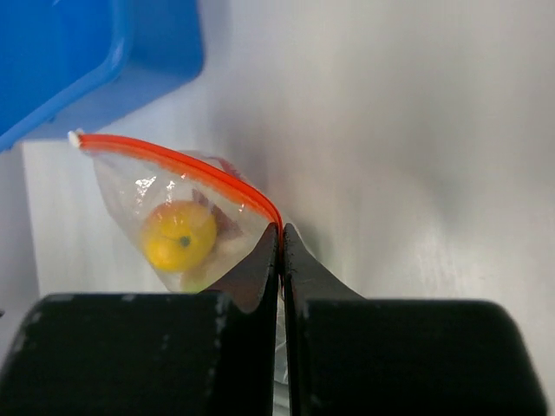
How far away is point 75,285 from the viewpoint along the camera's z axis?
59.4 centimetres

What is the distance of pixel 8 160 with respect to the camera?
728 mm

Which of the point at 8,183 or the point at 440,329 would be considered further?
the point at 8,183

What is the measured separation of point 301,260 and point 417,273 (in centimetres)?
18.9

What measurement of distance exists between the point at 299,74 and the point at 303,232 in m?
0.153

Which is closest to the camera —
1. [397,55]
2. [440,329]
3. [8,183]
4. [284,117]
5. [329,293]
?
[440,329]

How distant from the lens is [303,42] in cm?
32.0

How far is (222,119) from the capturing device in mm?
383

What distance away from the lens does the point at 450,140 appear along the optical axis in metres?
0.257

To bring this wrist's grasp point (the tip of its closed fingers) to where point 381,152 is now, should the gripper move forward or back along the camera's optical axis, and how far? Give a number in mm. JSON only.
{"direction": "forward", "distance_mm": 137}

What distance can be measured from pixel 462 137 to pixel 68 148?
600mm

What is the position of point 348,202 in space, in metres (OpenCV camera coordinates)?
(0.060, -0.008, 0.305)

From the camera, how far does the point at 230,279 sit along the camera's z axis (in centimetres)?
10.2

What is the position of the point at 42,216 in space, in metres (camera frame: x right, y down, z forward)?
(-0.466, 0.009, 0.653)

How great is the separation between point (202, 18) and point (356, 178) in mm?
265

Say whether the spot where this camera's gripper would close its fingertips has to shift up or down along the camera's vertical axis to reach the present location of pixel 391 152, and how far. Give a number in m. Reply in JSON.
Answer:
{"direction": "up", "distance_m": 0.066}

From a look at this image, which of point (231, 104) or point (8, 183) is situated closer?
point (231, 104)

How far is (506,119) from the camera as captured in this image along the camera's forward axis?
0.237 meters

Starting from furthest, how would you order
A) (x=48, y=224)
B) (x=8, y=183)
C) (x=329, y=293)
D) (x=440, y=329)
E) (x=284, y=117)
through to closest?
(x=8, y=183)
(x=48, y=224)
(x=284, y=117)
(x=329, y=293)
(x=440, y=329)

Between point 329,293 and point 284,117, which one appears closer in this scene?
point 329,293

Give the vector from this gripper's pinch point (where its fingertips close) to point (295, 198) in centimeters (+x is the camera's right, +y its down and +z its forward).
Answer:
(1.5, -2.9, 18.6)

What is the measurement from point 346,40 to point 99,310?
1.038 feet

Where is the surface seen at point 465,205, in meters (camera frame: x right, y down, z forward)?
(0.139, -0.004, 0.254)

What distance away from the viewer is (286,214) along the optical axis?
1.122ft

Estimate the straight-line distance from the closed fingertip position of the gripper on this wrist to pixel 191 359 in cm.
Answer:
11.2

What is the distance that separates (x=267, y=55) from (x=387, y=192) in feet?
0.608

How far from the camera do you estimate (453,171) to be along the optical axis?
0.844ft
